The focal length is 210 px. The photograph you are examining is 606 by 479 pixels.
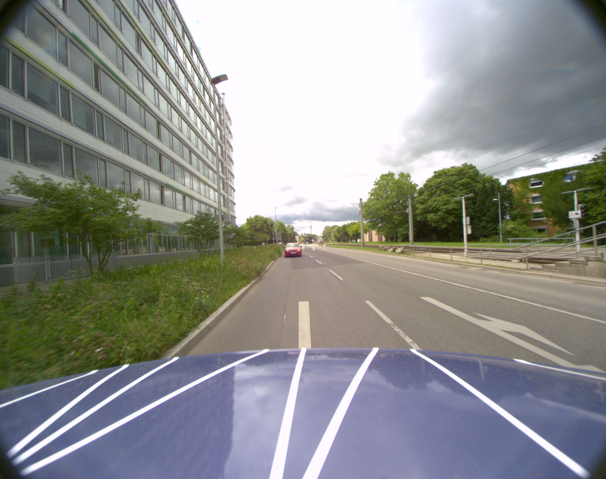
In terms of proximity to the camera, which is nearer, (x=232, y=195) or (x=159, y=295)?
(x=159, y=295)

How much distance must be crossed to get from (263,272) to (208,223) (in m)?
6.77

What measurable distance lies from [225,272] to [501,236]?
41569 millimetres

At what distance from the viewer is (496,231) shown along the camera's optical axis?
116 feet

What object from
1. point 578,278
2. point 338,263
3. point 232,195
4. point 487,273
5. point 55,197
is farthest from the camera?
point 232,195

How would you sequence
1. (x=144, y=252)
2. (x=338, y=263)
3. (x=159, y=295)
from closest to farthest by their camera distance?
(x=159, y=295)
(x=338, y=263)
(x=144, y=252)

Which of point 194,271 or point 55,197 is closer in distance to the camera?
point 55,197

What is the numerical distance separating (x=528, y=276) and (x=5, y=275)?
21.8 m

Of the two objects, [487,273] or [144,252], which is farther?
[144,252]

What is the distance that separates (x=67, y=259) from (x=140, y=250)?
19.7ft

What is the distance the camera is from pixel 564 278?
716 cm

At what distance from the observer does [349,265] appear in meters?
14.4

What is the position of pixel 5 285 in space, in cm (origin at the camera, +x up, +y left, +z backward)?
(-193, 1320, -939)

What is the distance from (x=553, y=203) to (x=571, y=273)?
95.0ft

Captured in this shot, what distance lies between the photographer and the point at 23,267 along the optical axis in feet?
31.8

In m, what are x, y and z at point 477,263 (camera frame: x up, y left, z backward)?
(-1.31, -10.38, -12.76)

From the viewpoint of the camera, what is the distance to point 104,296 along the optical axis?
4.72 meters

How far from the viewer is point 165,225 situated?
2154cm

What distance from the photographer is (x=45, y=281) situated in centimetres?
965

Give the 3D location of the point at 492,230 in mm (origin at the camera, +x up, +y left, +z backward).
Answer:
(1763, -30454, -34397)

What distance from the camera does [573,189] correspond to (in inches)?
947

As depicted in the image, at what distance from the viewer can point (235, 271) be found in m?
7.72

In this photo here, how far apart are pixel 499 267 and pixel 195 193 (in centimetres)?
3173
